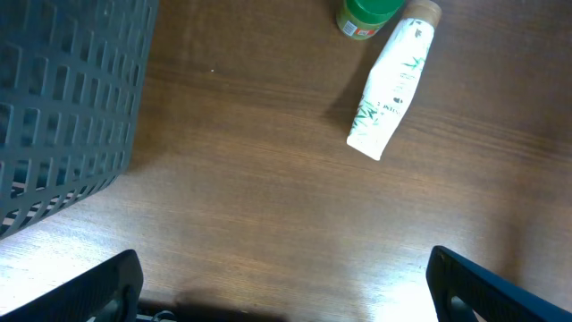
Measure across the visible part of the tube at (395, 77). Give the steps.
Actual span: about 6.3 cm
Edges: (372, 68), (416, 85)
Apparent span = sqrt((416 - 372)^2 + (85 - 68)^2) = 47 px
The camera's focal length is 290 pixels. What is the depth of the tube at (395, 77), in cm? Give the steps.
Depth = focal length * actual span / apparent span = 290 * 6.3 / 47 = 38.9 cm
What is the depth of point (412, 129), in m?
0.427
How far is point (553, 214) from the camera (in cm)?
44.2
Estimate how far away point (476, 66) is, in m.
0.427
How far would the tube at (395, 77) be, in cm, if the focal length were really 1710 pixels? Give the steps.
Depth = focal length * actual span / apparent span = 1710 * 6.3 / 47 = 229.2 cm
